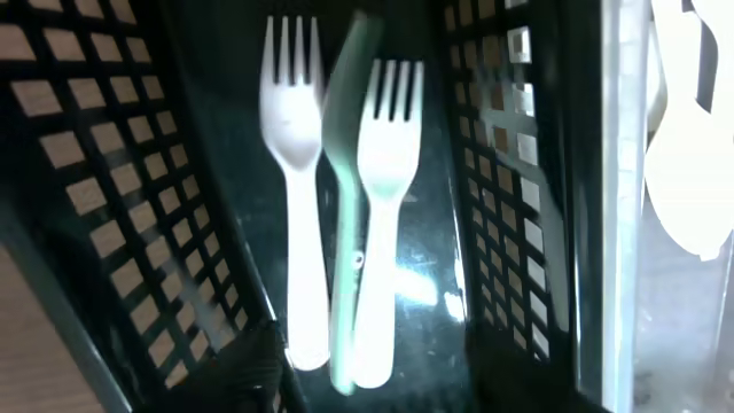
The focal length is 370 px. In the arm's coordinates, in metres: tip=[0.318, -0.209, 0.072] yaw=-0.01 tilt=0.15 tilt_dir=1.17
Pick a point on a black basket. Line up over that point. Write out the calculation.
Black basket: pixel (143, 205)
Going straight down, the gripper lands at: (359, 238)
Gap right in the image ≈ -0.064 m
Gap up in the image ≈ 0.027 m
Image right, in the arm's axes = (cos(yaw), sin(yaw)) = (cos(-0.01), sin(-0.01)) = (1.000, -0.010)
Image up, in the arm's axes = (-sin(yaw), cos(yaw)) = (0.010, 1.000)
Move = gap right * image right + gap up * image up = -0.064 * (1.000, -0.010) + 0.027 * (0.010, 1.000) = (-0.064, 0.028) m
Target = tip + move = (0.318, -0.209) + (-0.064, 0.028) = (0.254, -0.181) m
Distance to move = sqrt((-0.064)^2 + 0.028^2) = 0.070 m
Lined up already (within 0.02 m)? 0.070 >= 0.02, so no
